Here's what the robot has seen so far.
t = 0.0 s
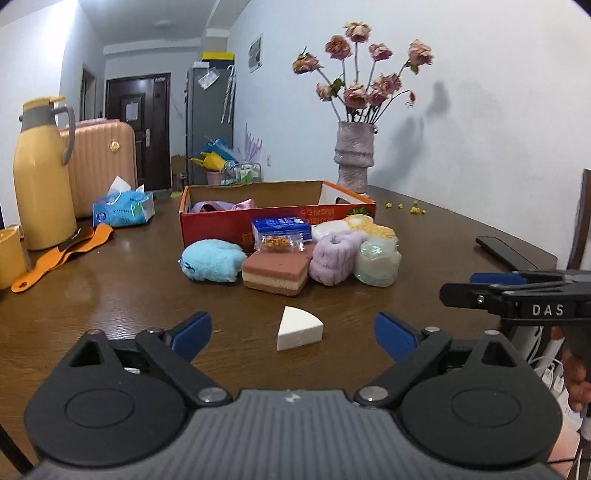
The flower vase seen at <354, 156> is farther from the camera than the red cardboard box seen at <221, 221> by 17.4 inches.
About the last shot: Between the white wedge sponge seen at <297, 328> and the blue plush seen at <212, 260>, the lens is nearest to the white wedge sponge.
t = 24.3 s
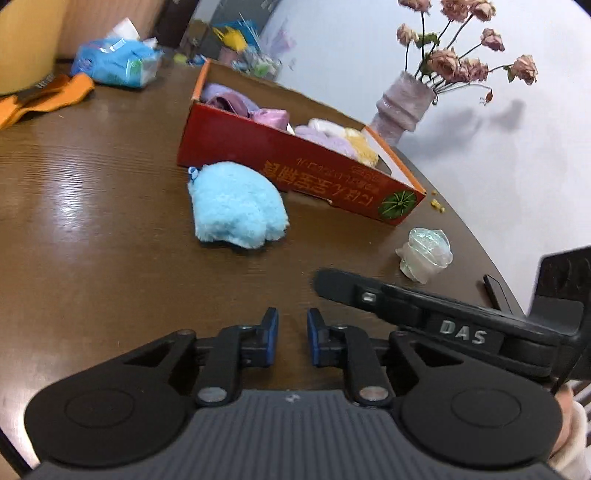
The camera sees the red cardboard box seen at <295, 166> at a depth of 10.9 inches.
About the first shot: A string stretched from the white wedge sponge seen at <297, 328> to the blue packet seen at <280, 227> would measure 6.5 inches.
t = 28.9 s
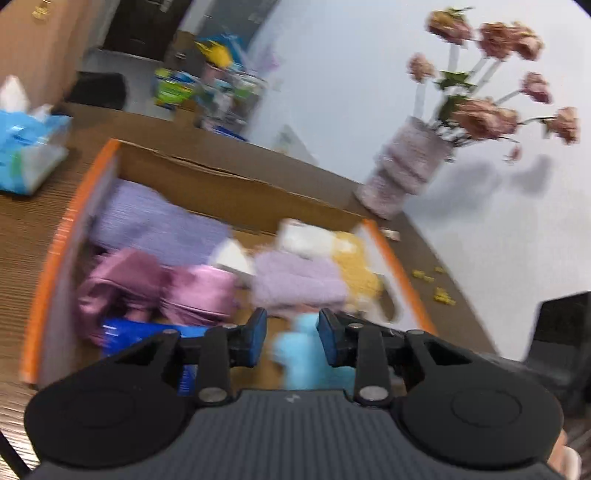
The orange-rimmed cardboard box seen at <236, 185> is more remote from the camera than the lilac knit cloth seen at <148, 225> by 3.0 inches.
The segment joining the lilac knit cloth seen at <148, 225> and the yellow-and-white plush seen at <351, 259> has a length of 8.3 inches.
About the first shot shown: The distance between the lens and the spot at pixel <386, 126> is 37.7 inches.
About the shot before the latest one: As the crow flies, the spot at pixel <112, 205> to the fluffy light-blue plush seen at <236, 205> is 3.9 inches.
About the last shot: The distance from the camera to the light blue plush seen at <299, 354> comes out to 6.7 inches.
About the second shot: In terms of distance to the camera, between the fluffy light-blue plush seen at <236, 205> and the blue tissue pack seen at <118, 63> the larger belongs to the blue tissue pack.
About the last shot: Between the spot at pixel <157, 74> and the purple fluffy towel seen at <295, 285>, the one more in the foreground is the purple fluffy towel seen at <295, 285>.
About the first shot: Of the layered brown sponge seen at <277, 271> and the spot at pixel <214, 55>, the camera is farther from the spot at pixel <214, 55>.
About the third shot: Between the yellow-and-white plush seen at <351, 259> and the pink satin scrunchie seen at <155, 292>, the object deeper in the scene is the yellow-and-white plush.
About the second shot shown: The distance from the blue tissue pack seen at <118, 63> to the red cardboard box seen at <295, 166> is 12.4 inches.
